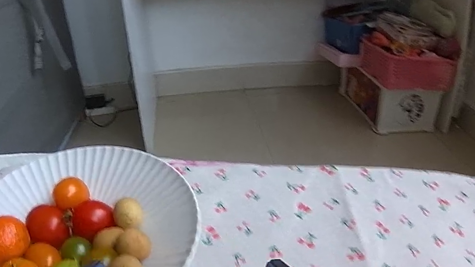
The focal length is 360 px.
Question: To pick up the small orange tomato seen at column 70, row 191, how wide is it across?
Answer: 30 millimetres

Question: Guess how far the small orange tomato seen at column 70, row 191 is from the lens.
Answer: Its depth is about 295 millimetres.

